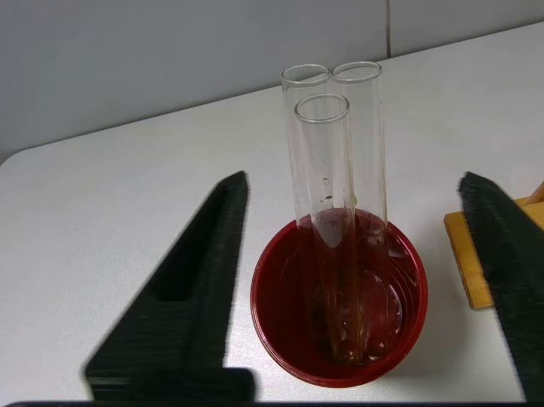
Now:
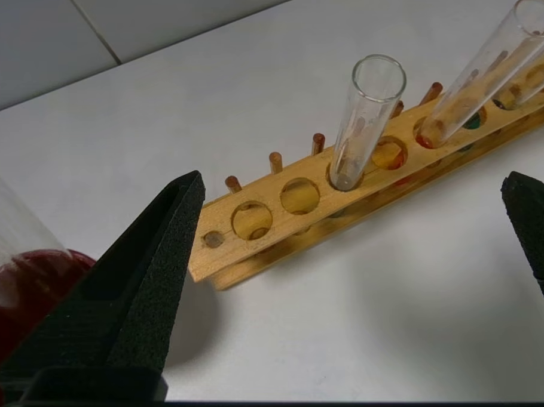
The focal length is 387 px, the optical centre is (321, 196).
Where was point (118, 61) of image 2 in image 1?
[389, 54]
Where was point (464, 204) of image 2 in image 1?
out of view
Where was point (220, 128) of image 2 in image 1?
[491, 133]
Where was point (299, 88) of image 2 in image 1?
out of view
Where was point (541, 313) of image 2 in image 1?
out of view
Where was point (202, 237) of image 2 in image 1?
hidden
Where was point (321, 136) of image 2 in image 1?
out of view
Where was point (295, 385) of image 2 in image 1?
out of view
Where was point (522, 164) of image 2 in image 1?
out of view
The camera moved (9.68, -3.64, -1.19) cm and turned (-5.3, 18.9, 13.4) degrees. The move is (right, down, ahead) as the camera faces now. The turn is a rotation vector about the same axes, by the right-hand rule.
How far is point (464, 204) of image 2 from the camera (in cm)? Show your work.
In image 1: out of view, so can't triangulate
Depth ≈ 31.4 cm
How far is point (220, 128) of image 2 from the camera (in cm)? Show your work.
In image 1: (491, 133)
Lens distortion: small
Without the rotation = (491, 133) rotated by (5.3, -18.9, -13.4) degrees = (335, 80)
Shift in x = 335 − 220 = 115 px
Pixels from centre = 335 − 321 = 14 px
Depth = (focal length × move right − pixels from centre × move ahead) ÷ shift = (387 × 9.68 − 14 × (-1.19)) ÷ 115 = (3746.16 − (-16.66)) ÷ 115 = 3762.82 ÷ 115 = 32.7 cm
